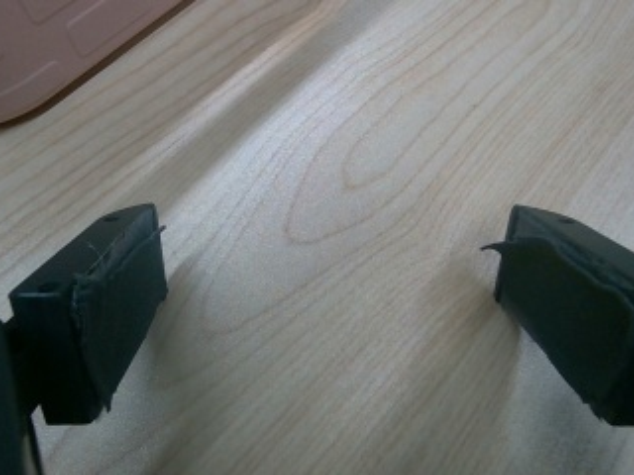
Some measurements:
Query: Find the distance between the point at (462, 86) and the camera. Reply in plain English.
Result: It's 13.1 centimetres away.
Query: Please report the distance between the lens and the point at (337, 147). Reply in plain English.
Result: It's 11.9 centimetres away.
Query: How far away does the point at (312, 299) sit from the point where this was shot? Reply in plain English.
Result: It's 10.1 centimetres away.
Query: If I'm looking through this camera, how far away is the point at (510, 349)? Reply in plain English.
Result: That's 9.8 centimetres.
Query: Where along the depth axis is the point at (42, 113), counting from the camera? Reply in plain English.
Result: 12.0 centimetres or so.
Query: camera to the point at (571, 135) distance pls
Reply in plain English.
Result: Looks like 12.5 centimetres.
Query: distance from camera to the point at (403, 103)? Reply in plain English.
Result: It's 12.7 centimetres away.
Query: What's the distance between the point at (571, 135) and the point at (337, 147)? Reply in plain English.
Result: My estimate is 6.7 centimetres.
